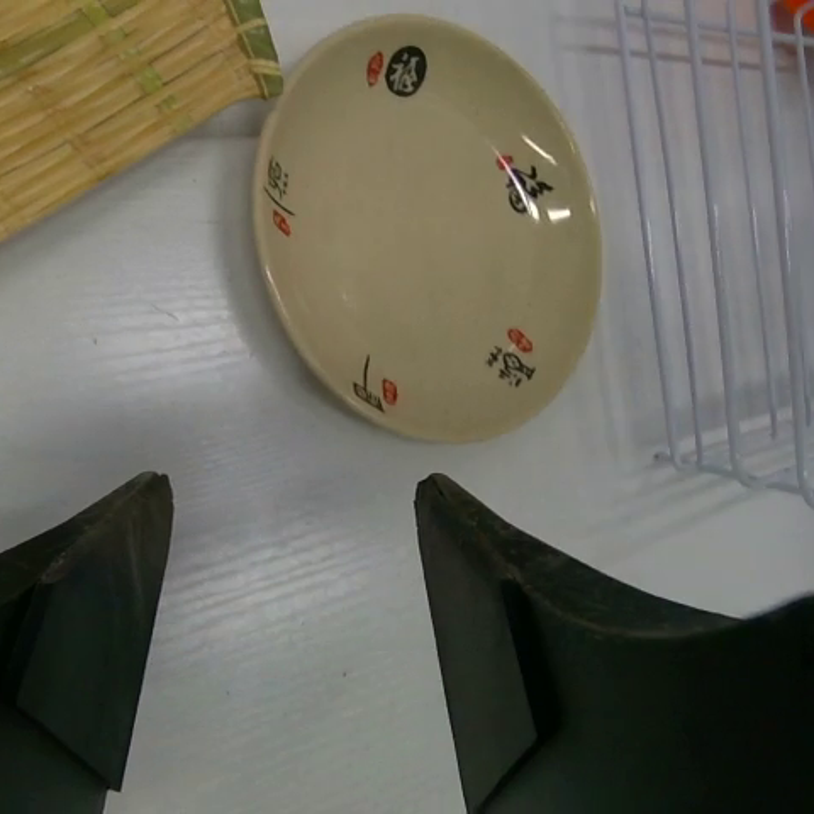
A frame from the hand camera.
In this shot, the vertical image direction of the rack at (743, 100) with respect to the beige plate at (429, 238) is up.
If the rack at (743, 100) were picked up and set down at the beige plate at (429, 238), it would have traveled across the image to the left.
